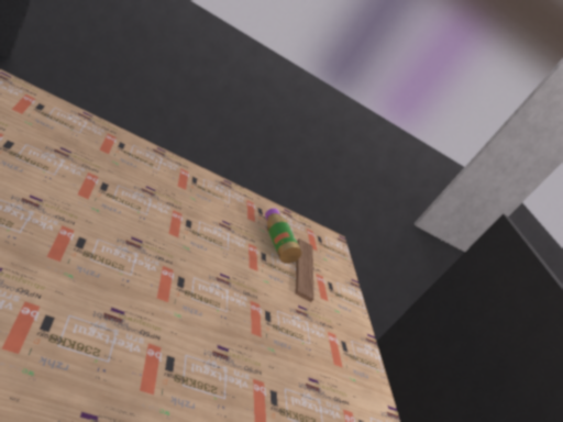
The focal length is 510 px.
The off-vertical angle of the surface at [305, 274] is 90°.
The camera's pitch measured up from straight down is 64°.
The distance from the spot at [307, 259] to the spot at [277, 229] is 0.09 meters.
